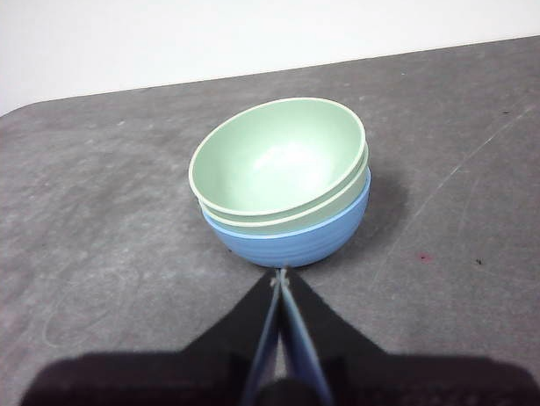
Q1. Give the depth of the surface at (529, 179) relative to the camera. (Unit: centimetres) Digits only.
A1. 33.8

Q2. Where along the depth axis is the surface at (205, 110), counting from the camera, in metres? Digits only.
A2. 0.680

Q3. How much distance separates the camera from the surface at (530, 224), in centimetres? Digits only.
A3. 29.6

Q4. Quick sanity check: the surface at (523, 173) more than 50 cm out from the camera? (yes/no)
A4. no

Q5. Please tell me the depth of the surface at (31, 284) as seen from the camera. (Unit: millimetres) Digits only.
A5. 373

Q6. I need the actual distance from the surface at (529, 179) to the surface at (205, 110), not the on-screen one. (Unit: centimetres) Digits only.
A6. 49.8

